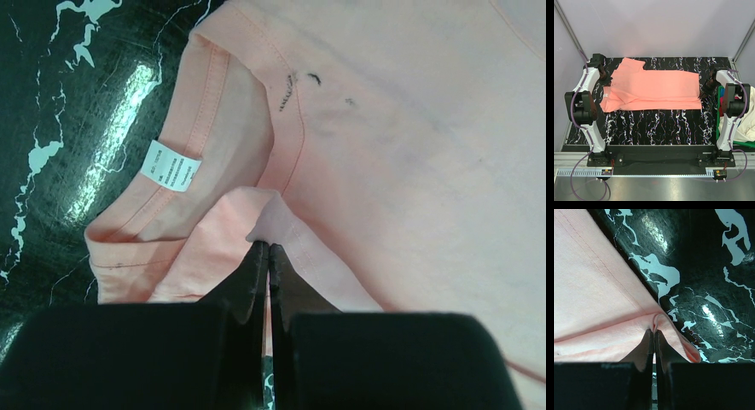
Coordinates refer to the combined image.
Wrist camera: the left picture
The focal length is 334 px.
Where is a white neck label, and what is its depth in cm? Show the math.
Position in the image: (170, 169)
Edges: (145, 157), (191, 178)
Span in the image = √((191 - 145)² + (178 - 157)²) = 51 px
Actual span ≈ 3.0 cm
Depth = focal length × actual span / span in the image = 334 × 3.0 / 51 = 19.6 cm
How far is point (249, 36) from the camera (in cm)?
17.9
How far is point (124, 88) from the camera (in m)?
0.198
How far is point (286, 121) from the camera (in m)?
0.208
